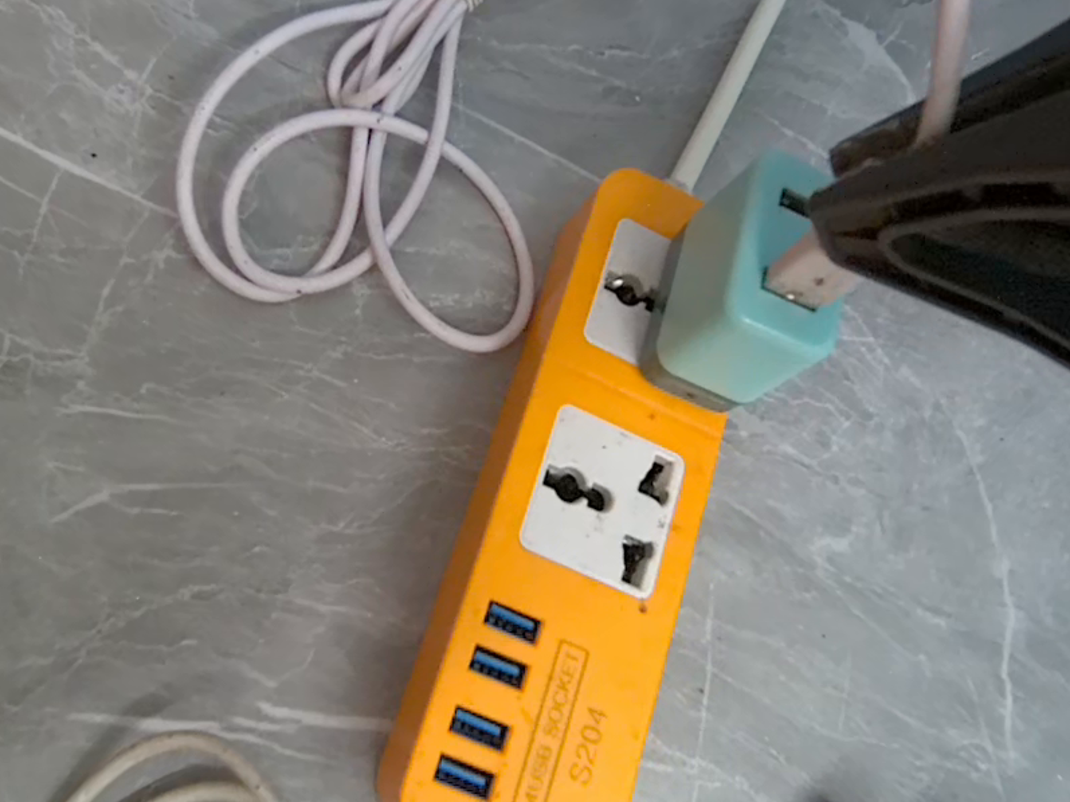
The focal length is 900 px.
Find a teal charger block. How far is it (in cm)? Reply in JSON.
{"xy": [740, 337], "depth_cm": 18.8}
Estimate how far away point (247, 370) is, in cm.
22.8
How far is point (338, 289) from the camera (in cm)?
23.9
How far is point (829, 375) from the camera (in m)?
0.267
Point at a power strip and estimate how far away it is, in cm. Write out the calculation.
Location: (516, 746)
Opposite edges: (475, 495), (689, 567)
Apparent size = sqrt((689 - 475)^2 + (567 - 495)^2) = 226 px
Actual size: about 5.2 cm
Distance = focal length * actual size / apparent size = 900 * 5.2 / 226 = 20.7 cm
